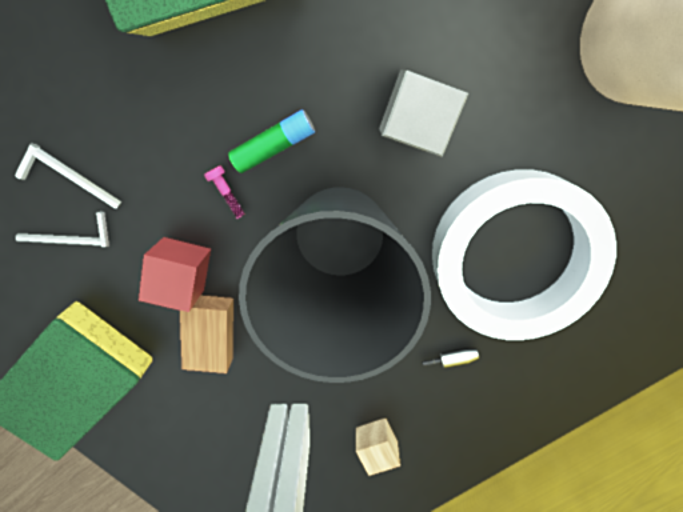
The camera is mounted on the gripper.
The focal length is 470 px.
how far away is the block at [208, 335] from the camera in this shot
1. 8.5 inches
2. 5.9 inches
3. 12.3 inches
4. 4.1 inches
3
Is the battery at [271, 142] less than 6 inches out from the lens?
1. Yes
2. No
2
which is nearer, the cube at [422, 112] or the cup at [335, 290]
1. the cube
2. the cup
1
Who's closer to the camera, the point at [172, 23] or the plug at [454, 358]?
1. the plug at [454, 358]
2. the point at [172, 23]
2
So is the bolt at [224, 190] further from the camera than 21 inches, would you say?
1. Yes
2. No
2
is the point at [214, 266] closer than 20 inches to the camera
1. No
2. Yes
2
